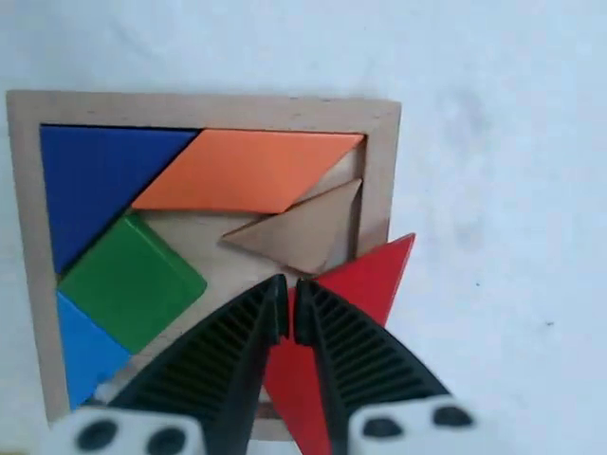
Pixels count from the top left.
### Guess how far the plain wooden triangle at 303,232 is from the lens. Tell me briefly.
It's about 149 mm away.

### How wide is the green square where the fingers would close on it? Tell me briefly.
Approximately 37 mm.

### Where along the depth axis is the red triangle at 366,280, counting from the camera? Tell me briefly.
I'd estimate 145 mm.

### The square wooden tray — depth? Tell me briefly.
It's about 137 mm away.

